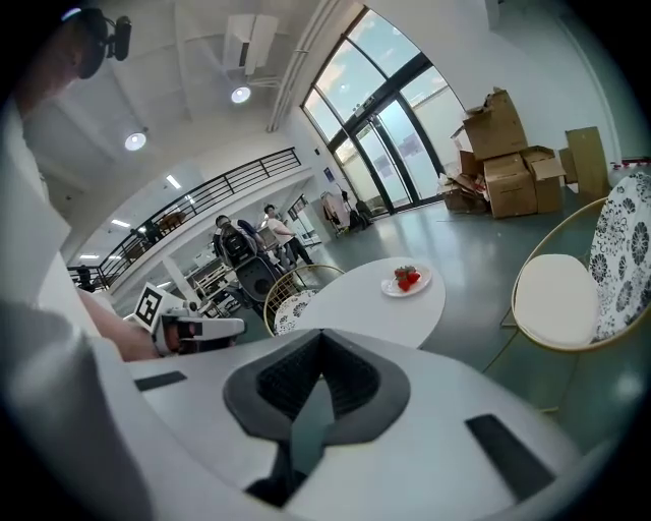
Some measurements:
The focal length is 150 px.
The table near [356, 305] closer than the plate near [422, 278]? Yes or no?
No
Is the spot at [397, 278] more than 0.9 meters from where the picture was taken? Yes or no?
No
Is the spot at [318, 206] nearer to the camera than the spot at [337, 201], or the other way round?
The spot at [337, 201]
